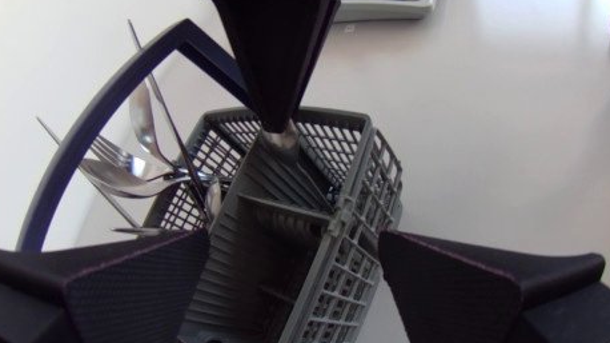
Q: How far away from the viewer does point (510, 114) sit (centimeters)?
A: 23.5
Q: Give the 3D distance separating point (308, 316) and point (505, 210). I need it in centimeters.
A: 18.0
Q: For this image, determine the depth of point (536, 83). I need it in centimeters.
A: 23.3
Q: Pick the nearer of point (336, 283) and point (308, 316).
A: point (308, 316)
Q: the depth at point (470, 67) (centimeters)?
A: 27.9
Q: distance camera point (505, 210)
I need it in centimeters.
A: 20.3
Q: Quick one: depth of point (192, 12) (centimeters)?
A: 72.3
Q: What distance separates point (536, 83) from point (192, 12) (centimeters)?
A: 82.0
